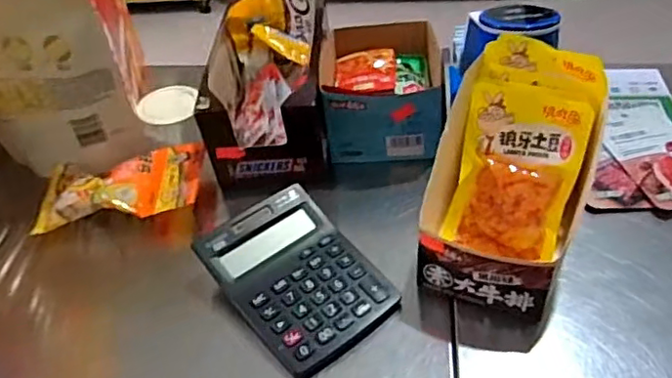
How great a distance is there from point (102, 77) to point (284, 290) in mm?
256

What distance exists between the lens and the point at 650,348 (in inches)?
15.83

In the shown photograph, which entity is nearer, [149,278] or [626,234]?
[626,234]

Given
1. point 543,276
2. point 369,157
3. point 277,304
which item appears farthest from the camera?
point 369,157

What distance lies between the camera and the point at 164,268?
571 mm

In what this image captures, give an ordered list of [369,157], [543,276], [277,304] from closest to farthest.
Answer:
[543,276] < [277,304] < [369,157]

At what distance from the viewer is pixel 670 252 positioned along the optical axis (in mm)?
460

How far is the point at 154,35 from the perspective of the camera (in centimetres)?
256.5

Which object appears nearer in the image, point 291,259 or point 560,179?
point 560,179

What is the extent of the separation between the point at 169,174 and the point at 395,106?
0.697ft

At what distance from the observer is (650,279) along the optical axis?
440mm

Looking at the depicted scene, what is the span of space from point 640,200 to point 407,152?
21.6 centimetres

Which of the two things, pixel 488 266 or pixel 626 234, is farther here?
pixel 626 234

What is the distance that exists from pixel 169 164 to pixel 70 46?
0.123 m

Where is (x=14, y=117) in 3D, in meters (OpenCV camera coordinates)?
(-0.274, -0.060, 0.560)

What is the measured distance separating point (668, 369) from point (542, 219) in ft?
0.455

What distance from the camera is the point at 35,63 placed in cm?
53.1

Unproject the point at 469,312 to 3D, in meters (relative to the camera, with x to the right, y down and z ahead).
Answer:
(0.106, 0.097, 0.453)

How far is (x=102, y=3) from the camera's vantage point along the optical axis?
2.022 ft

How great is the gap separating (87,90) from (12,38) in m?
0.065

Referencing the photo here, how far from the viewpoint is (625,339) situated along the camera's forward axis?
0.408 m

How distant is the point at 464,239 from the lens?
474 mm

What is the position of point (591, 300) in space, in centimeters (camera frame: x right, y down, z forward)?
(19.7, 8.5, 43.1)
